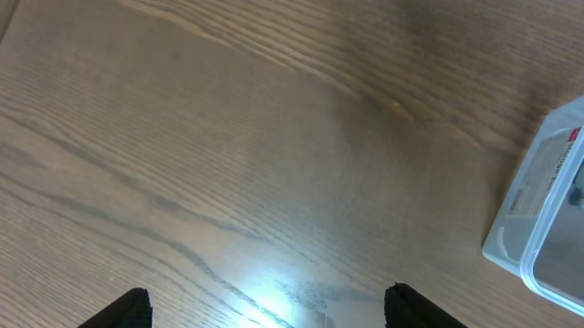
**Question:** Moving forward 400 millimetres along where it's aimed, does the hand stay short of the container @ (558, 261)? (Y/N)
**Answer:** N

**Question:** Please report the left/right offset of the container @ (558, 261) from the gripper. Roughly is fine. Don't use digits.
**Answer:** two hundred seventy millimetres right

